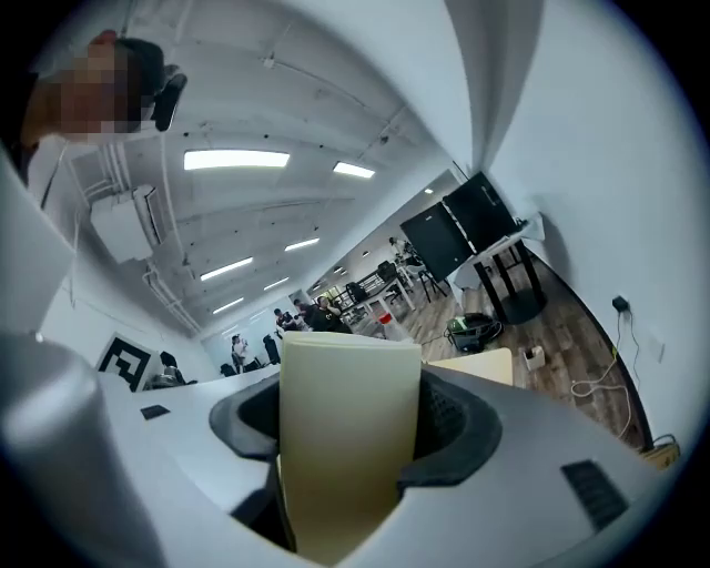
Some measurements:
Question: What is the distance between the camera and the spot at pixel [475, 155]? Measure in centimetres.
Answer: 125.0

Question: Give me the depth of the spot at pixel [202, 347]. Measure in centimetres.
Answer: 441.5

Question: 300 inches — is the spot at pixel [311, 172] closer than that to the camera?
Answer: yes

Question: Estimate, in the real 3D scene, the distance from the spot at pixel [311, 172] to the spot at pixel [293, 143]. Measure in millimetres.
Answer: 865

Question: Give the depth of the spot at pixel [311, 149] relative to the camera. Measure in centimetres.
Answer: 242.7

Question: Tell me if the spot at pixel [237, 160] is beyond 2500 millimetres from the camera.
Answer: no

